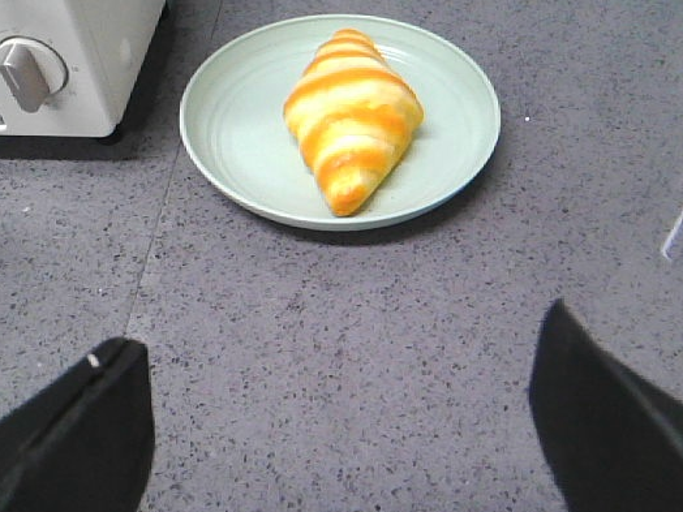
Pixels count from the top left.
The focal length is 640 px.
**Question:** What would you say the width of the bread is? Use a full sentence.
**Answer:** A gripper closing on the bread needs an opening of about 8.0 cm.

